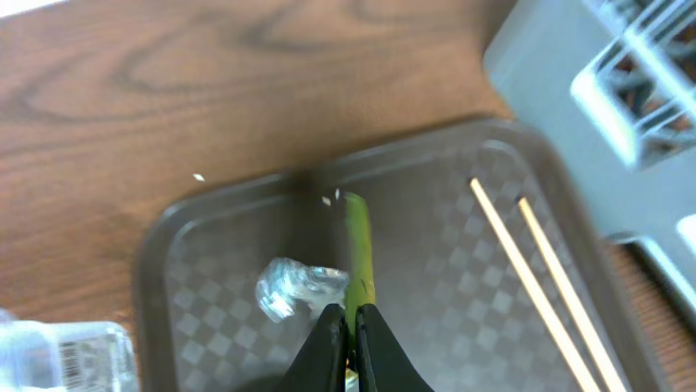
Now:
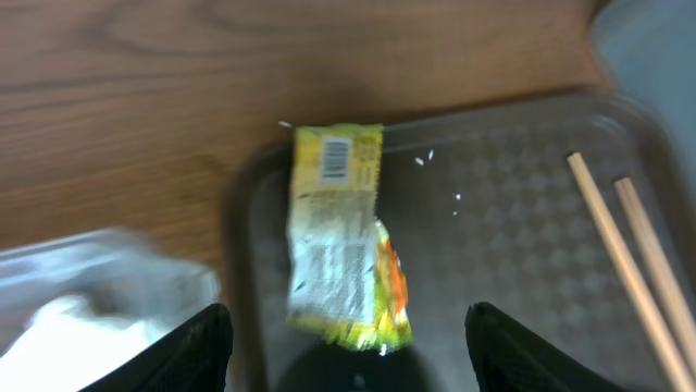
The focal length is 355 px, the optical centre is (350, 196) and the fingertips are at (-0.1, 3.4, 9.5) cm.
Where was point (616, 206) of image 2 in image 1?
[519, 226]
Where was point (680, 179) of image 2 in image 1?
[572, 195]
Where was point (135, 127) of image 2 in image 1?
[55, 193]
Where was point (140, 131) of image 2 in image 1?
[61, 195]
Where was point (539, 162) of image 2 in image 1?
[444, 190]
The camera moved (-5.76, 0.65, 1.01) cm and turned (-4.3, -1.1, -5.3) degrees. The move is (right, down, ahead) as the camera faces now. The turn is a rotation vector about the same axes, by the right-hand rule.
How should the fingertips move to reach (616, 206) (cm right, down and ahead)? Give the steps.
Same point in image 1: (519, 226)
Lens distortion: small
With the camera's turn undone = (519, 226) rotated by (4.3, 1.1, 5.3) degrees = (524, 215)
Shift in x = 524 - 616 = -92 px
Pixels from centre = 524 - 350 = 174 px
Depth = (focal length × move right - pixels from centre × move ahead) / shift = (355 × (-5.76) - 174 × 1.01) / (-92) = (-2044.8 - 175.74) / (-92) = -2220.54 / (-92) = 24.1 cm
Right of the camera ≈ 18.3 cm
Down from the camera ≈ 0.7 cm
Offset = (right, down, depth) - fingertips = (18.3, 0.7, 24.1) - (-0.1, 3.4, 9.5) = (18.4, -2.7, 14.6) cm
Between the fingers? no
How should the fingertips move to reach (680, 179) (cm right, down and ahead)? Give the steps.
Same point in image 1: (572, 195)
Lens distortion: small
With the camera's turn undone = (572, 195) rotated by (4.3, 1.1, 5.3) degrees = (582, 189)
Shift in x = 582 - 680 = -98 px
Pixels from centre = 582 - 350 = 232 px
Depth = (focal length × move right - pixels from centre × move ahead) / shift = (355 × (-5.76) - 232 × 1.01) / (-98) = (-2044.8 - 234.32) / (-98) = -2279.12 / (-98) = 23.3 cm
Right of the camera ≈ 22.0 cm
Down from the camera ≈ -1.1 cm
Offset = (right, down, depth) - fingertips = (22.0, -1.1, 23.3) - (-0.1, 3.4, 9.5) = (22.1, -4.5, 13.8) cm
Between the fingers? no
